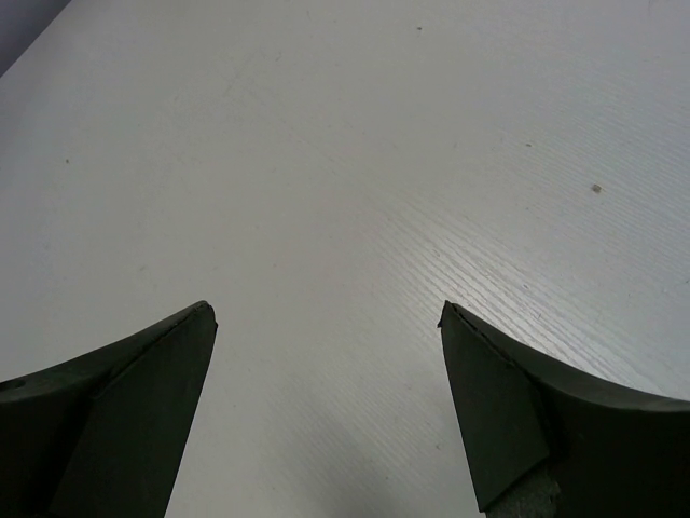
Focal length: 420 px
From this vantage point, how far off is pixel x=166, y=27?
0.494 metres
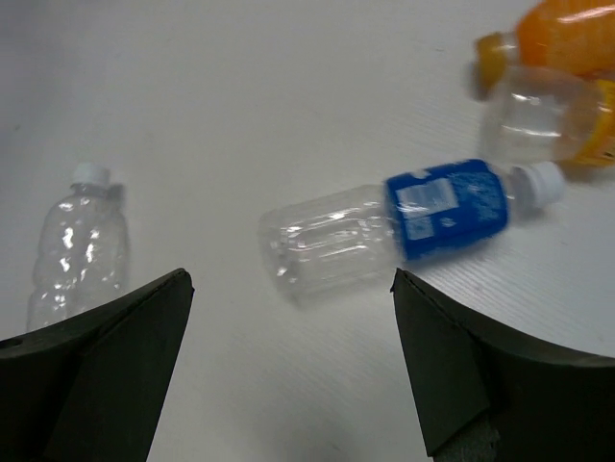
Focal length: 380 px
From this vantage point, how far off is pixel x=434, y=436?
0.102 metres
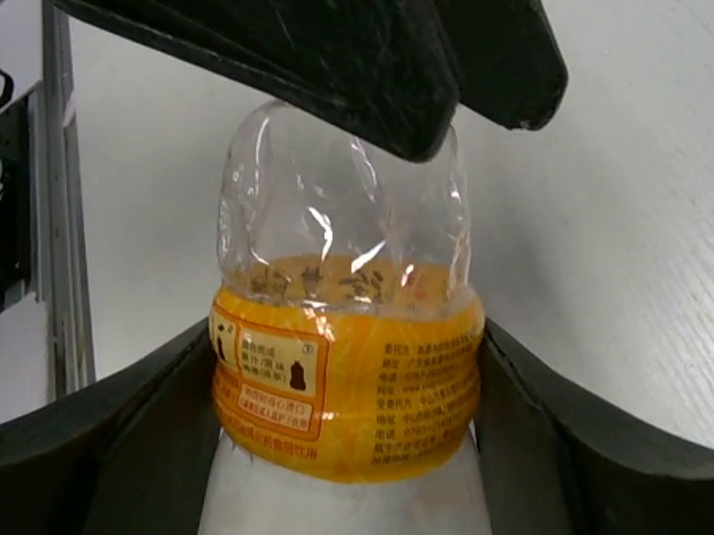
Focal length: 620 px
From this vantage point, how far off is pixel x=296, y=330?
0.107 metres
